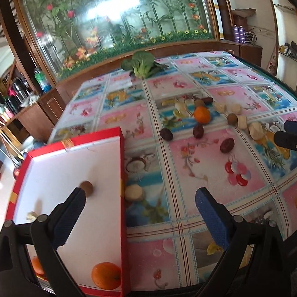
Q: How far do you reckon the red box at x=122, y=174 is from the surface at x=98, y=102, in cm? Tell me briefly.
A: Looks like 30.0 cm.
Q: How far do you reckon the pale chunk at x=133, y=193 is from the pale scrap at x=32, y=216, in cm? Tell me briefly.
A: Looks like 17.7 cm.
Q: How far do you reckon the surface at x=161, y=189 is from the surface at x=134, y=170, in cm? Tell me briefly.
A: Looks like 5.2 cm.
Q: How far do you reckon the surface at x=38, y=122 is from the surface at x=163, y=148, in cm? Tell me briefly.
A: Looks like 153.0 cm.
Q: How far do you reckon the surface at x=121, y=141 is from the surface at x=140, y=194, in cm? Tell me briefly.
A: Looks like 10.3 cm.
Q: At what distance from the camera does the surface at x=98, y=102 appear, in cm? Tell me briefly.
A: 39.8 cm or so.
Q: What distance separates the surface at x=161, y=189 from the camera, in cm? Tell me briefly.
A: 17.8 cm from the camera.
